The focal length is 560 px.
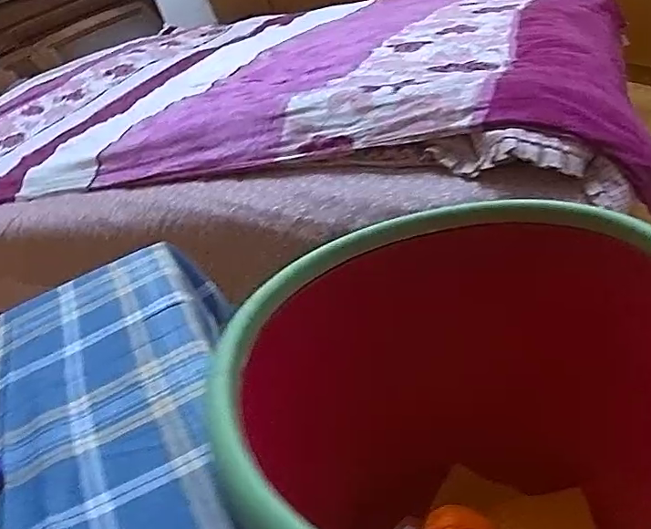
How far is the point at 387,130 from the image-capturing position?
2.273 ft

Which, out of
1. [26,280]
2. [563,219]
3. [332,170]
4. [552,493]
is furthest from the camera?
[26,280]

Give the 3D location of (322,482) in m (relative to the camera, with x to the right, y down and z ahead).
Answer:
(0.000, 0.134, 0.330)

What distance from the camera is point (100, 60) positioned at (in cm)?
215.5

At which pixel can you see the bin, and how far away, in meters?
[481,411], 0.388 meters

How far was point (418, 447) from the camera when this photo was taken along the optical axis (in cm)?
40.5

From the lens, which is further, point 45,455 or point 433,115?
point 433,115

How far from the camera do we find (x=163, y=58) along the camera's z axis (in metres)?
2.059

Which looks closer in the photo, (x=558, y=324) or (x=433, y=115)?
(x=558, y=324)

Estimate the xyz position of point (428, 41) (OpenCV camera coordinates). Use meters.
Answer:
(0.236, -0.482, 1.122)

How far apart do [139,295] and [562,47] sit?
32.72 inches

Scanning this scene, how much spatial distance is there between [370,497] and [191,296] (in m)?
0.195

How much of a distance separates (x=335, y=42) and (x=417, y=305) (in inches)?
45.50

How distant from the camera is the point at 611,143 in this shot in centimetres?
54.8

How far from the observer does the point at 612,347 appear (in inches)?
11.82

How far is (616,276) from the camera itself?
28.2 cm

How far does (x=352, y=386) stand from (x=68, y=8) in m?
2.670

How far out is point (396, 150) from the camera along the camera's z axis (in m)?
0.692
